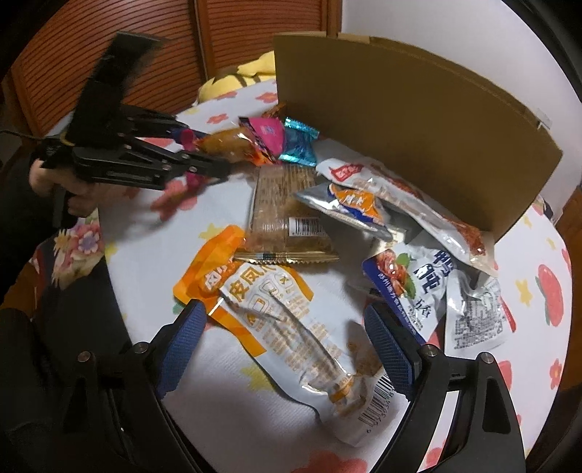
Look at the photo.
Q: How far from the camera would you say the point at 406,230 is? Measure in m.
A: It's 0.144 m away.
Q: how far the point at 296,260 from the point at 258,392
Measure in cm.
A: It comes to 8.0 cm.
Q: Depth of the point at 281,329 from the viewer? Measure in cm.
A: It's roughly 11.4 cm from the lens.
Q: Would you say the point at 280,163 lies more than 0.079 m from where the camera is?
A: yes
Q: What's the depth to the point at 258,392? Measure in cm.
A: That's 10.3 cm.
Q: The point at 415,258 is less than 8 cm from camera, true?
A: no
